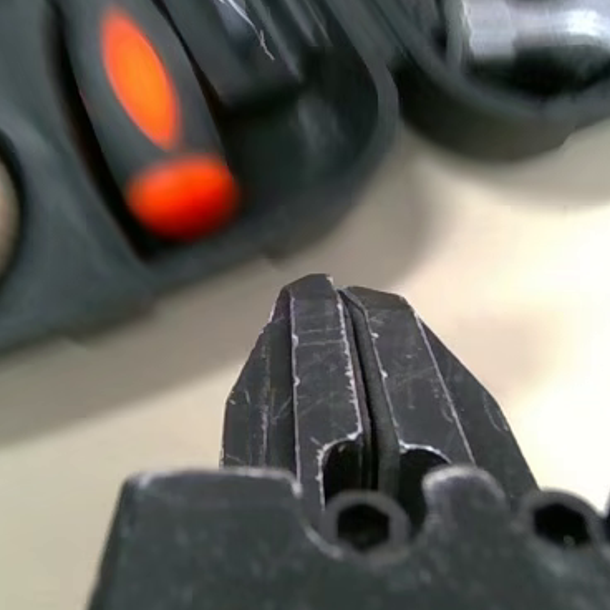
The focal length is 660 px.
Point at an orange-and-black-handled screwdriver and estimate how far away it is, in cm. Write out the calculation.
Location: (141, 95)
Opposite edges: (74, 78), (176, 37)
Span in pixels = √((176 - 74)² + (78 - 37)²) = 110 px
Actual span ≈ 2.4 cm
Depth = focal length · actual span / span in pixels = 660 · 2.4 / 110 = 14.4 cm
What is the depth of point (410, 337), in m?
0.078
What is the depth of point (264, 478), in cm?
5.5
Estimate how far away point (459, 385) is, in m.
0.072
